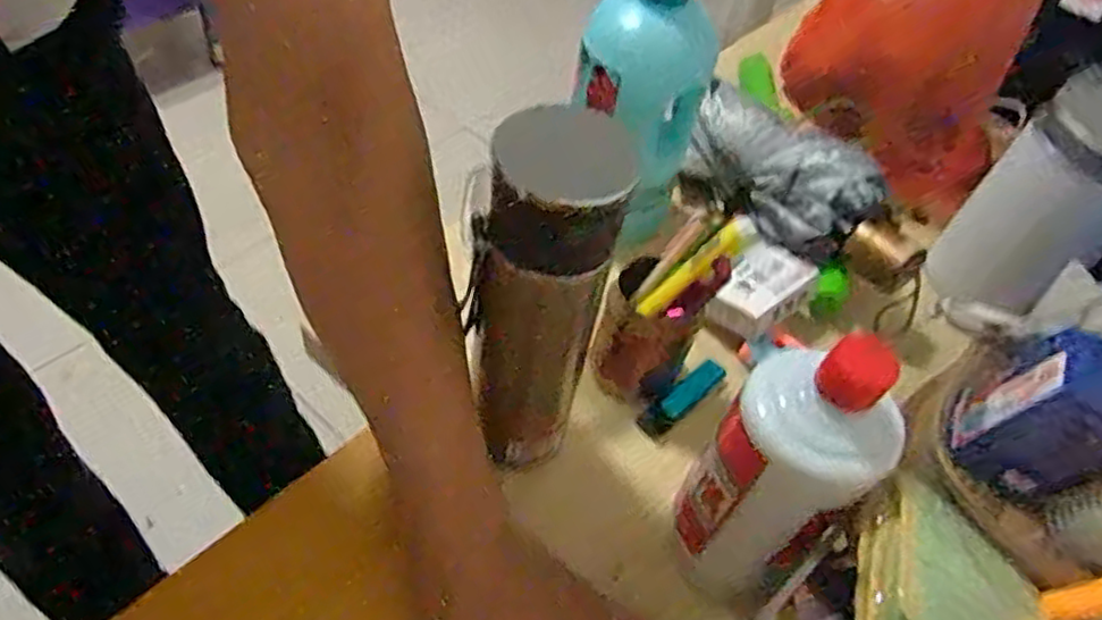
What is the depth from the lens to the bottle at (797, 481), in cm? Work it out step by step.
Edge pixels: (682, 557), (893, 350)
True size parallel to the image plane ~ 15.8 cm
Size in the image = sqrt((893 - 682)**2 + (557 - 350)**2) = 296 px
Focal length ~ 740 px
Depth = focal length * true size / size in the image = 740 * 15.8 / 296 = 39.5 cm
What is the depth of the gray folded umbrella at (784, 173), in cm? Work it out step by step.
Edge pixels: (694, 123), (891, 222)
True size parallel to the image plane ~ 17.6 cm
Size in the image = sqrt((891 - 694)**2 + (222 - 123)**2) = 220 px
Depth = focal length * true size / size in the image = 740 * 17.6 / 220 = 59.2 cm
